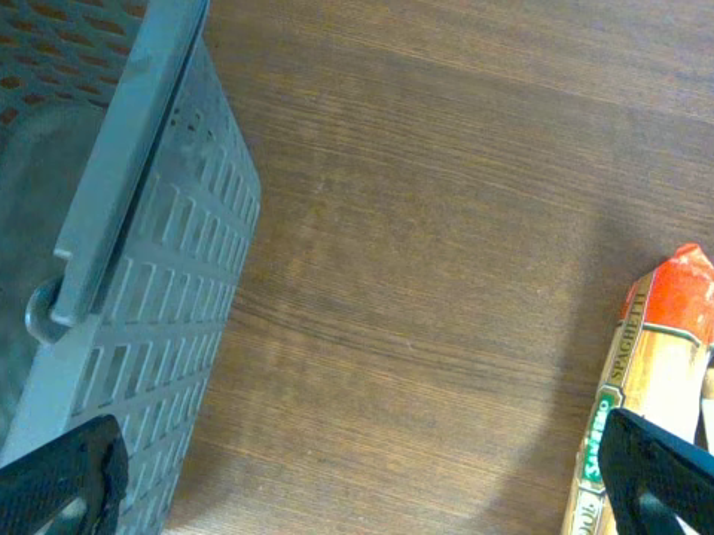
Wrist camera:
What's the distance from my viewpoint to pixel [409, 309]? ~41.3 cm
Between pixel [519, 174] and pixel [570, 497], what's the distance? ~27.1 cm
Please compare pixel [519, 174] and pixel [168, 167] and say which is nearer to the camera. pixel [168, 167]
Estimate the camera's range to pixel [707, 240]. ~40.5 cm
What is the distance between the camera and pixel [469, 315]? ~40.9 cm
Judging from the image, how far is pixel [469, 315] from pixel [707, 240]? ~21.5 cm
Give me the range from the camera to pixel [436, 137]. ~43.2 cm
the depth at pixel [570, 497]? ~38.0 cm
